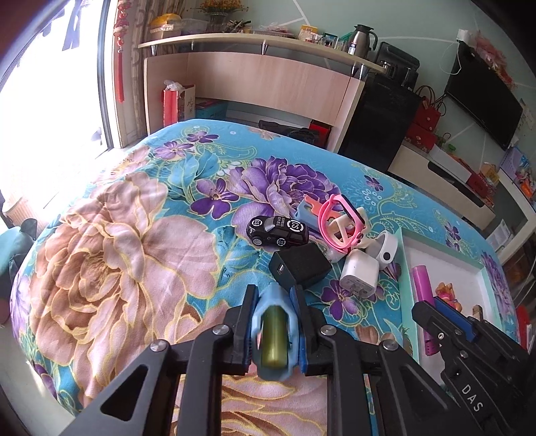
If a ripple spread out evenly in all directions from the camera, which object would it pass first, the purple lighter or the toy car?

the purple lighter

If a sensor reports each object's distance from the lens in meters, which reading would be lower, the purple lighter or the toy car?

the purple lighter

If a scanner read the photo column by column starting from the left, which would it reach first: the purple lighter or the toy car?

the toy car

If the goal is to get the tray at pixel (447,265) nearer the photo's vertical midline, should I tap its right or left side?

right

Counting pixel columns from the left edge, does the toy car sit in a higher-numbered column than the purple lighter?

no

